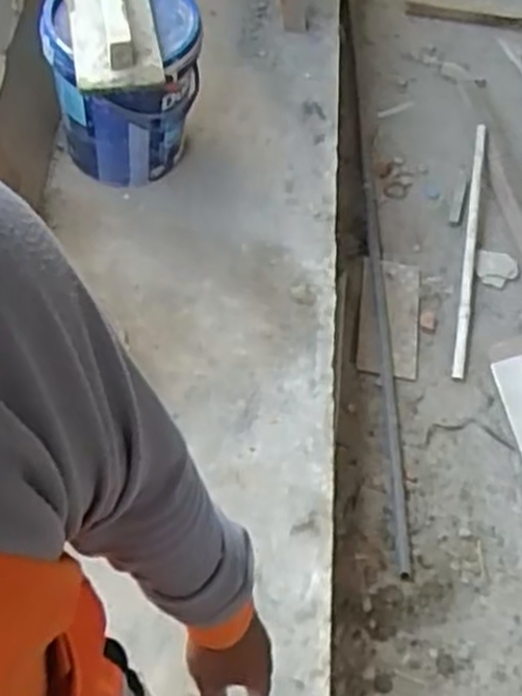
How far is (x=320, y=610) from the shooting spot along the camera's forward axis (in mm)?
1437

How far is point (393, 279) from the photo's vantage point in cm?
220.6

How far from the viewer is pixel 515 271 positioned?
90.85 inches

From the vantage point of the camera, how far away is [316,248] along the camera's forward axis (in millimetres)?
1832

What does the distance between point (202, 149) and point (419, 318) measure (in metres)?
0.71

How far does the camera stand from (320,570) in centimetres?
148.3

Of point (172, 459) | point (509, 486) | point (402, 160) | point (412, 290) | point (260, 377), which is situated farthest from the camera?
point (402, 160)

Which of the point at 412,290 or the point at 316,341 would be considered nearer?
the point at 316,341

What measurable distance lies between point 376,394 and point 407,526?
0.32 meters

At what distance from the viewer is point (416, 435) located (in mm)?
1996

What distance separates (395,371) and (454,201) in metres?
0.62

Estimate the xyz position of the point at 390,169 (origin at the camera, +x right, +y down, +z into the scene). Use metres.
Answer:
(0.382, -0.530, 2.451)

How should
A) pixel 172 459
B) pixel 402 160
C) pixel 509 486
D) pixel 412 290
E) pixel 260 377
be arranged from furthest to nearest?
1. pixel 402 160
2. pixel 412 290
3. pixel 509 486
4. pixel 260 377
5. pixel 172 459

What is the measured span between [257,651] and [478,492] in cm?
134.0

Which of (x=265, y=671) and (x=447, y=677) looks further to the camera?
(x=447, y=677)

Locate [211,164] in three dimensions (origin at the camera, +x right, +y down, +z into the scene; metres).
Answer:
(-0.118, -0.439, 1.965)

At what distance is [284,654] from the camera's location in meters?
1.39

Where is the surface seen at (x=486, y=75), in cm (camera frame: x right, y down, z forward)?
(73.5, -89.1, 270.0)

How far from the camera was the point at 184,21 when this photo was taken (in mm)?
1653

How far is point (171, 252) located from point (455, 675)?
104.3 centimetres

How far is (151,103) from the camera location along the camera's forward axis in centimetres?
166.6

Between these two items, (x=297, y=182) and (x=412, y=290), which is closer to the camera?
(x=297, y=182)

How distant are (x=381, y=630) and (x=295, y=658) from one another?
397 mm
